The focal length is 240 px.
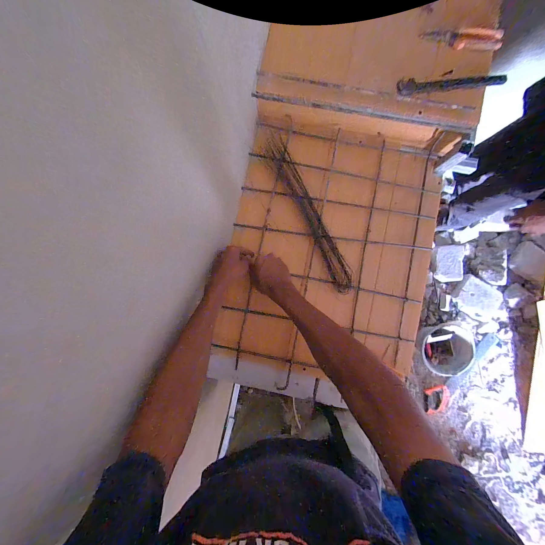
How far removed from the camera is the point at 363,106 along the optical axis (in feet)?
1.997

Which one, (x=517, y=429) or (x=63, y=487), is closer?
(x=63, y=487)

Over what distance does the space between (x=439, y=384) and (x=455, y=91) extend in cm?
139.1

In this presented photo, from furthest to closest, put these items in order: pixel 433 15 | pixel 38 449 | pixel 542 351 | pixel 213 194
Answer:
pixel 542 351 > pixel 433 15 > pixel 213 194 > pixel 38 449

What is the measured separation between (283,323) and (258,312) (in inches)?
2.91

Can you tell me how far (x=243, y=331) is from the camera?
64.1 cm

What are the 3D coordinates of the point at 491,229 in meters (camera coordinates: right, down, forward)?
(1.245, -0.242, 1.361)

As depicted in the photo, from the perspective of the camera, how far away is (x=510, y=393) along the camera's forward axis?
4.503ft

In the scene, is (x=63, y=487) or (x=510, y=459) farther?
(x=510, y=459)

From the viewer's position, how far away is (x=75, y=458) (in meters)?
0.254

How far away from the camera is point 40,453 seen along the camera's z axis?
0.229m

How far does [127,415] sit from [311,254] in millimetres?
498

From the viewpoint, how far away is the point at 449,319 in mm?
1360

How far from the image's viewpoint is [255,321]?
2.122ft

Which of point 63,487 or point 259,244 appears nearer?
point 63,487

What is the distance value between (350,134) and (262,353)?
640 millimetres

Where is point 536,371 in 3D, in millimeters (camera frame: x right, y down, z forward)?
(1494, 559, 1357)

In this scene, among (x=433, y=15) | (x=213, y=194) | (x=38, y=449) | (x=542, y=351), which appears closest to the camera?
(x=38, y=449)

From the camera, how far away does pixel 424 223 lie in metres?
0.641

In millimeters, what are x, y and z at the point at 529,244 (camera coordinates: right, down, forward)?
(1380, -149, 1287)

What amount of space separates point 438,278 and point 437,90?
1.081 m

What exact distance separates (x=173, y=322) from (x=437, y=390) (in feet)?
5.057

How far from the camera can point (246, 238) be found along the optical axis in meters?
0.646
